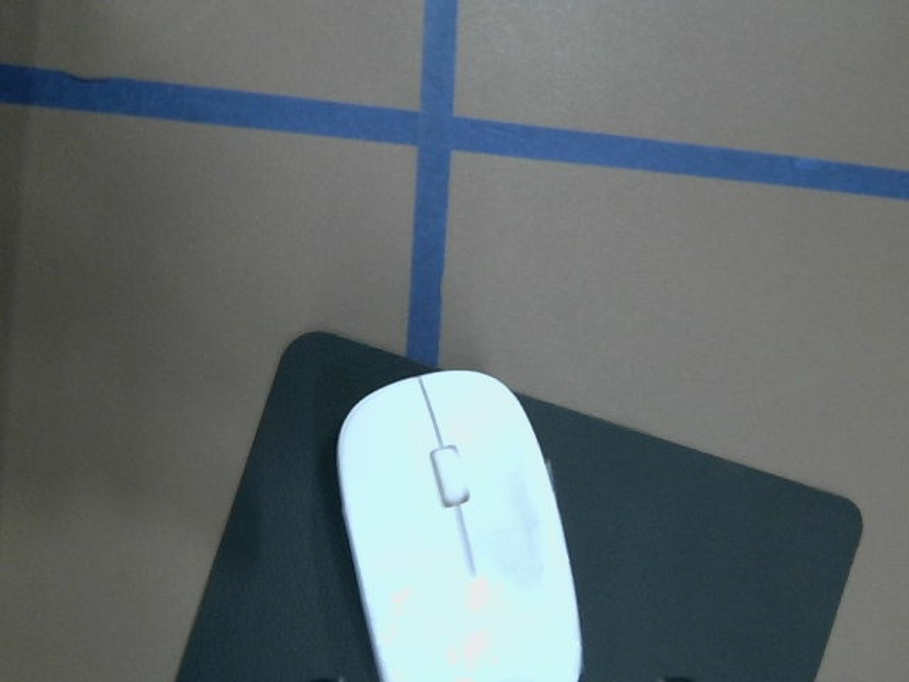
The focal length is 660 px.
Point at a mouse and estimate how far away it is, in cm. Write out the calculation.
Pixel: (452, 522)
Opposite edges: (353, 558), (558, 515)
Size in pixels = √((558 - 353)² + (558 - 515)²) = 209 px
Real size ≈ 5.7 cm
Distance = focal length × real size / size in pixels = 660 × 5.7 / 209 = 18.0 cm
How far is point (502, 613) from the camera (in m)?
0.178
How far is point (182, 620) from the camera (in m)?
0.190
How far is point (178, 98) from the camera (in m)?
0.182
